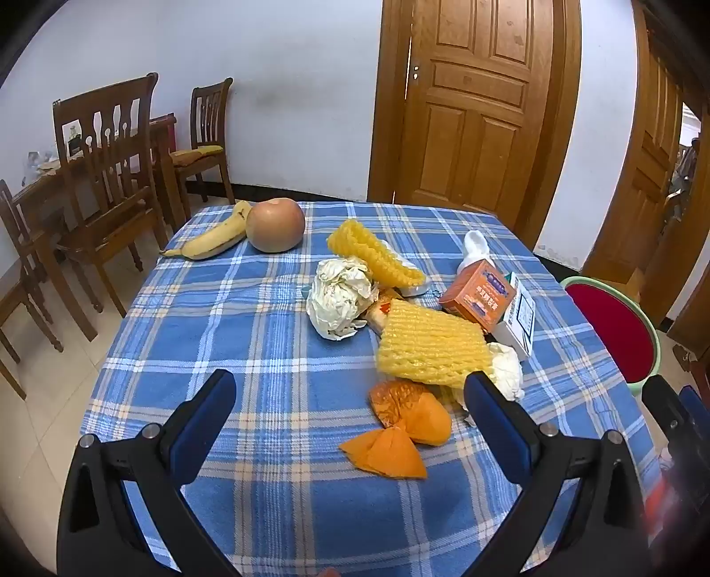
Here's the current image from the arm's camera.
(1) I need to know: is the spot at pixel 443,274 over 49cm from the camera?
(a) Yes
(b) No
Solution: (b)
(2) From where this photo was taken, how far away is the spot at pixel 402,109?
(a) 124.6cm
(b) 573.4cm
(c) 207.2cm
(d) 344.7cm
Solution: (a)
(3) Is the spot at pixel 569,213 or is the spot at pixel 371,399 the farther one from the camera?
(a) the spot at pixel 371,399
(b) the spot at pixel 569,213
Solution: (b)
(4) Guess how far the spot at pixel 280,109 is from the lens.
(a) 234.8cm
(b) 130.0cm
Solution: (b)
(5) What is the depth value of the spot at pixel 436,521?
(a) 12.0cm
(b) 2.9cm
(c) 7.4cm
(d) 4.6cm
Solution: (a)
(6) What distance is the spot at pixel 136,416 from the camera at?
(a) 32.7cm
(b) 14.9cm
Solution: (b)
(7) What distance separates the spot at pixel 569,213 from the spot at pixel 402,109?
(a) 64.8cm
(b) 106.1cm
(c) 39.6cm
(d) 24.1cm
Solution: (b)
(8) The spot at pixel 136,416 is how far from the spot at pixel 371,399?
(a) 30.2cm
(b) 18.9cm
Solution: (b)
